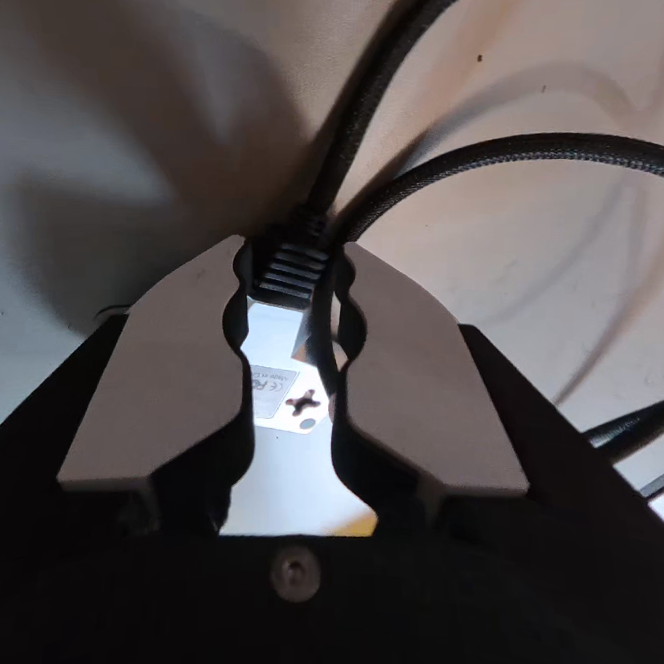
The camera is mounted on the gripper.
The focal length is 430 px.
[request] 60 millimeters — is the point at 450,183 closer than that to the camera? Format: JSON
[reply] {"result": false}
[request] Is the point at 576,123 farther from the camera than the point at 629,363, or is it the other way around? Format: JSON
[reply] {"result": "point at 629,363"}
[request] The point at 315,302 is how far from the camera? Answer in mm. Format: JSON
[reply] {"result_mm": 153}
